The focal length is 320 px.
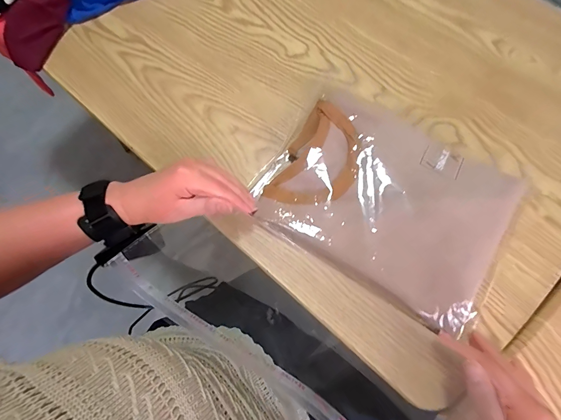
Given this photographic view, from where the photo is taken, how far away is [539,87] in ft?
1.432

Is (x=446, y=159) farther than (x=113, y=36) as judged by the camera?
No

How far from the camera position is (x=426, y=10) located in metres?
0.490

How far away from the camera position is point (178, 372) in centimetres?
22.9

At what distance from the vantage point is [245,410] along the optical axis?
0.284m

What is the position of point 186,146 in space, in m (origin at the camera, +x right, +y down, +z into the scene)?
(-0.126, -0.085, 0.422)

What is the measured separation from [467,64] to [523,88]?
8.0 cm

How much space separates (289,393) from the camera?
416 millimetres

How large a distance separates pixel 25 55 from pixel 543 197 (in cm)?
73.5

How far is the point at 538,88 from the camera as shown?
435 mm

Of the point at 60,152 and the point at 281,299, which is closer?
the point at 281,299

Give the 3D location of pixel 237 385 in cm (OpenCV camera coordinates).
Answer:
(-4.4, 17.6, 31.6)

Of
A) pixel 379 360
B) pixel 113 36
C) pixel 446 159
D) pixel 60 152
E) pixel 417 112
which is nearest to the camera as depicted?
pixel 379 360

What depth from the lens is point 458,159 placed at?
1.198ft

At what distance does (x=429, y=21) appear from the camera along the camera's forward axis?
481 millimetres

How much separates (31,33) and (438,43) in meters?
0.604

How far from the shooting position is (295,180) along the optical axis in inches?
14.41

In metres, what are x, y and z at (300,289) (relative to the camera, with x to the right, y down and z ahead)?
(0.022, 0.089, 0.349)

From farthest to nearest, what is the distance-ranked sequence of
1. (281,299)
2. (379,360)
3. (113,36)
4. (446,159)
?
(281,299) > (113,36) > (446,159) > (379,360)

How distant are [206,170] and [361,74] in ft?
0.892

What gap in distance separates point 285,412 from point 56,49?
23.88 inches

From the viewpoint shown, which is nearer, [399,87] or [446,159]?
[446,159]

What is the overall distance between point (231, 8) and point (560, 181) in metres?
0.517
